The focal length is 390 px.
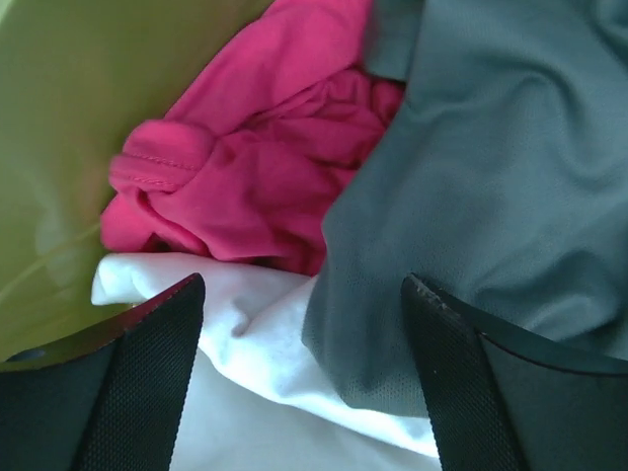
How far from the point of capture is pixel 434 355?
11.5 cm

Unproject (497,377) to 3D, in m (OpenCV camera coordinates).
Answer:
(0.036, 0.027, 0.076)

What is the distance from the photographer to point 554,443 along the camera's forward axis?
0.202 feet

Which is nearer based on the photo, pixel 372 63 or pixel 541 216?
pixel 541 216

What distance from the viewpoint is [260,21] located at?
17.1 centimetres

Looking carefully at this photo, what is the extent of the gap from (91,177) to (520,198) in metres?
0.17

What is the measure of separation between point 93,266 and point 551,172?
0.720 feet

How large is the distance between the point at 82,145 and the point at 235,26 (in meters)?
0.08

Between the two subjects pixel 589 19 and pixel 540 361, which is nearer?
pixel 540 361

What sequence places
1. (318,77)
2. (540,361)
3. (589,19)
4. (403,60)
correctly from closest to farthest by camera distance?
1. (540,361)
2. (589,19)
3. (403,60)
4. (318,77)

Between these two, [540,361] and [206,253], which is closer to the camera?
[540,361]

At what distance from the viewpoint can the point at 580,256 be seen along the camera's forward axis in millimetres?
135

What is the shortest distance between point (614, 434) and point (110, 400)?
8.5 cm

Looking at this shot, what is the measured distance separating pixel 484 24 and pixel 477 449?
127 millimetres

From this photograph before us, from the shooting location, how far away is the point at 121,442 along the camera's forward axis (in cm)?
8.3

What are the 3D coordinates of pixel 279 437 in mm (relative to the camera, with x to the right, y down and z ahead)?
(-16, 91, 177)

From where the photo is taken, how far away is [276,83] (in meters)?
0.18

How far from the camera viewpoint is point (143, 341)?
9.3 cm

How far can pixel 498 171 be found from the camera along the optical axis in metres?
0.14

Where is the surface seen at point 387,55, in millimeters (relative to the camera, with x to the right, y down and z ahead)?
(30, -73, 158)

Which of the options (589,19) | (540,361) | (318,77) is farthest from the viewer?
(318,77)

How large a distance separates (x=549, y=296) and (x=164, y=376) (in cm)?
12.3

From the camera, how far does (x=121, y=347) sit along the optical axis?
3.24 inches
